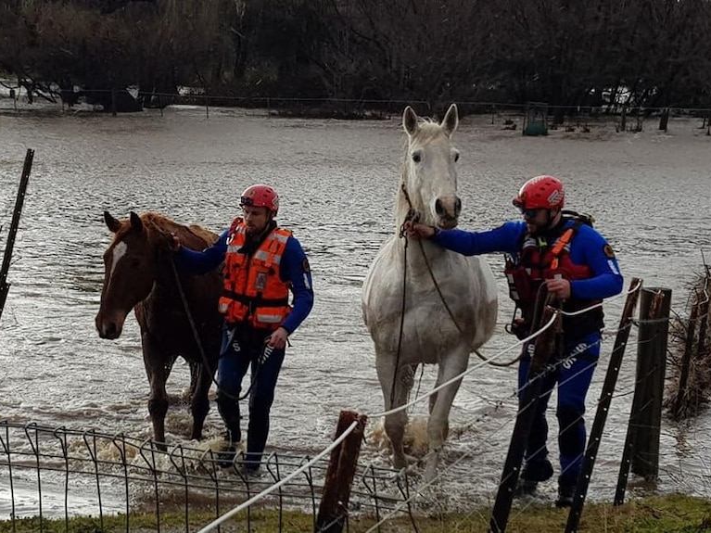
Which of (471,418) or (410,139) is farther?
(471,418)

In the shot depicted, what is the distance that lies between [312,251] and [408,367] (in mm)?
9376

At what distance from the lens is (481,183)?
26.5 metres

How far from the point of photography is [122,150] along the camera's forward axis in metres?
32.3

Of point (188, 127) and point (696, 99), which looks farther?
point (696, 99)

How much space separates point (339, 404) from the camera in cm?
963

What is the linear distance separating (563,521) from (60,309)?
812cm

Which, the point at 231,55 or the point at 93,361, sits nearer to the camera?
the point at 93,361

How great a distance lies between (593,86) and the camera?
54.1 meters

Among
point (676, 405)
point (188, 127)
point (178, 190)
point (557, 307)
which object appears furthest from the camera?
point (188, 127)

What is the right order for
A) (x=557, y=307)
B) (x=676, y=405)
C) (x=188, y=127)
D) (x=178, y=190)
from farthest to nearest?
(x=188, y=127) → (x=178, y=190) → (x=676, y=405) → (x=557, y=307)

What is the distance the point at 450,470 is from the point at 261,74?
5327 centimetres

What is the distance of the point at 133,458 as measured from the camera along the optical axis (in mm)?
7771

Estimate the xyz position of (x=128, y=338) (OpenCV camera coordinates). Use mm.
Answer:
(-2486, 791, 11568)

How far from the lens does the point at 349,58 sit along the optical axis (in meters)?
56.3

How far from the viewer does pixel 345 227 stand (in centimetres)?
1898

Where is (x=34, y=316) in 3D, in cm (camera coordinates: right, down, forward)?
(-371, 58, 1222)

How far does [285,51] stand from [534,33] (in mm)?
13545

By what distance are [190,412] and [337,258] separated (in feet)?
24.6

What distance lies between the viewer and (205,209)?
2025 cm

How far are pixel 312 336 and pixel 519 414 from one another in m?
7.34

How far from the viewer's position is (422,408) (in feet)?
31.0

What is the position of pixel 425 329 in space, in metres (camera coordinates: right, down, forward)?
(0.44, 0.40, 6.64)
